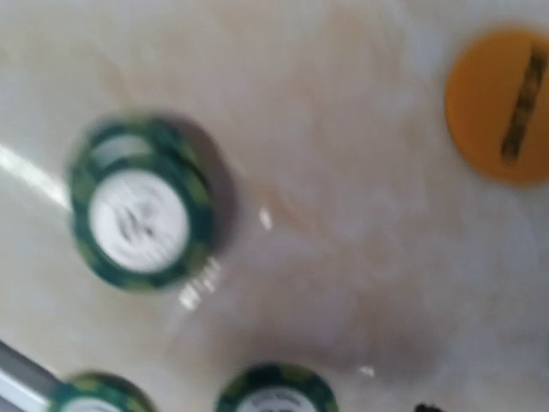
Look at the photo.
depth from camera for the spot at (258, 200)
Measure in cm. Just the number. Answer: 12.5
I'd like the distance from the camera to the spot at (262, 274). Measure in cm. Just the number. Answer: 12.8
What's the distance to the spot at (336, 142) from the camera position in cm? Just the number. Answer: 12.3
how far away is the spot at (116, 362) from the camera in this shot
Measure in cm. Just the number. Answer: 13.2
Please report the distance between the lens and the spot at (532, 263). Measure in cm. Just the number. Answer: 12.5
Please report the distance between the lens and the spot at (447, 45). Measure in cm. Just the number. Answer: 11.9
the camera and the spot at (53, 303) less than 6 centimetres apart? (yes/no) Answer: no
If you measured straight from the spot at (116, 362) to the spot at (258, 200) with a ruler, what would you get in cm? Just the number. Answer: 7.0
